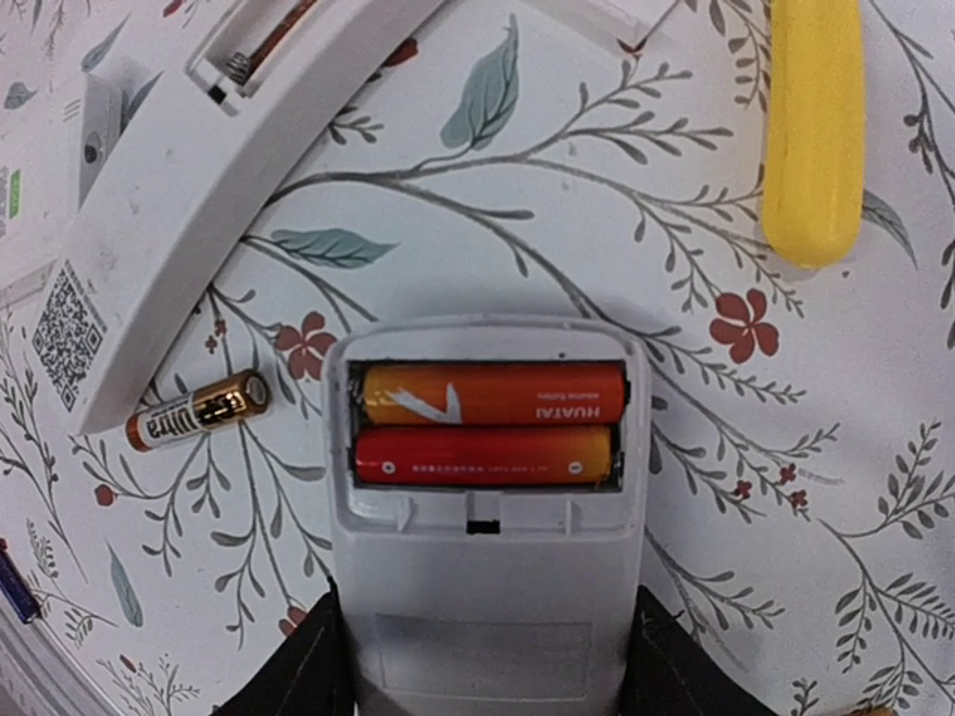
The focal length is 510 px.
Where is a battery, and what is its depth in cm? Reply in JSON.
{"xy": [399, 394], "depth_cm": 8.1}
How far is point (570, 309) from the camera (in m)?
0.093
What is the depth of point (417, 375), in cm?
8.1
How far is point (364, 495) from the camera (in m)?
0.081
